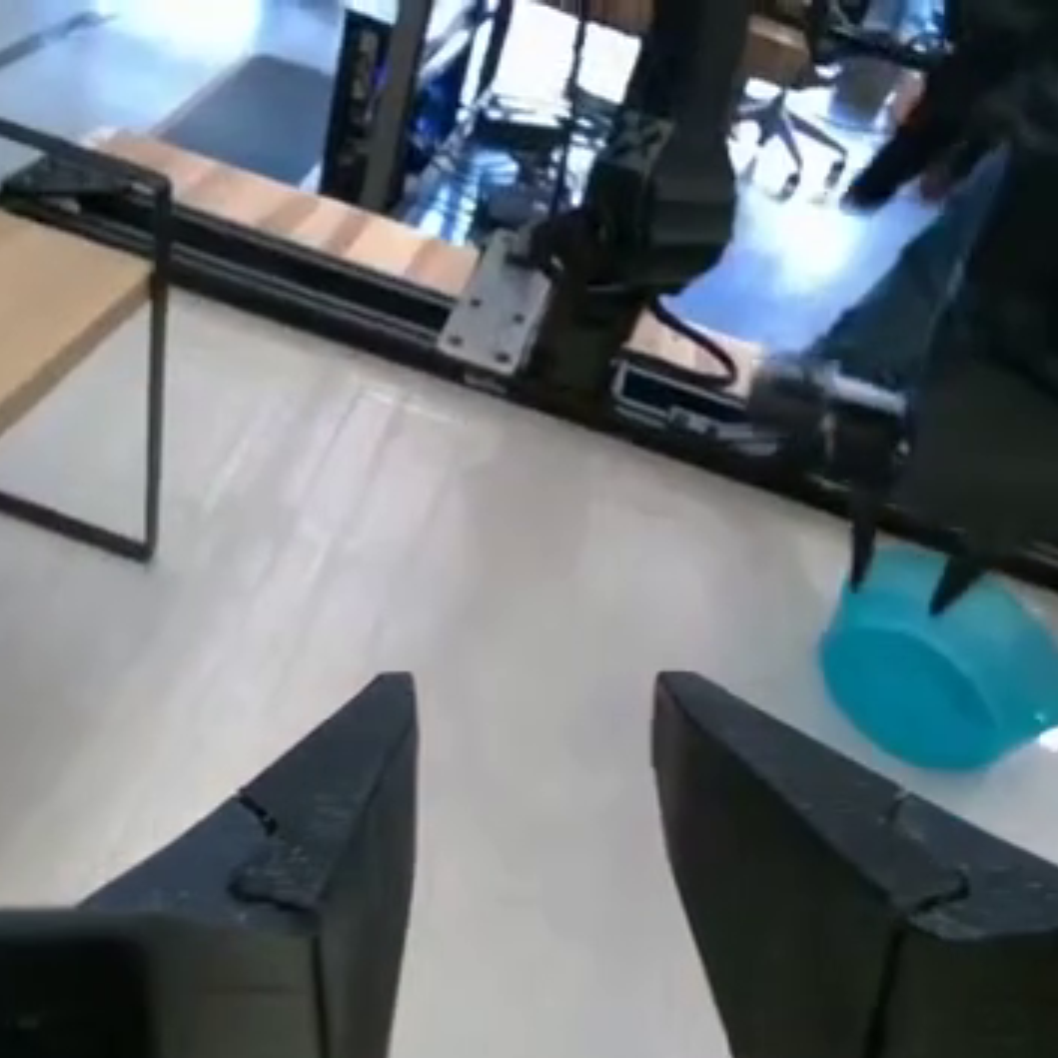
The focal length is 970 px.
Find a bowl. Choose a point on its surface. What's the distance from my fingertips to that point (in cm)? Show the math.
Where the fingertips would meet: at (539, 720), depth ≈ 11.0 cm
Bowl: at (951, 684), depth ≈ 45.5 cm
Ahead = object depth - fingertip depth = 45.5 - 11.0 = 34.5 cm
Right of the fingertips ≈ 22.7 cm
Down from the fingertips ≈ 4.4 cm
Straight-line distance = √(ahead² + right² + down²) = √(34.5² + 22.7² + 4.4²) = 41.5 cm
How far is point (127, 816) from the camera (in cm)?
36.2
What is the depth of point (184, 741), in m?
0.390
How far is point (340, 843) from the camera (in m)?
0.067
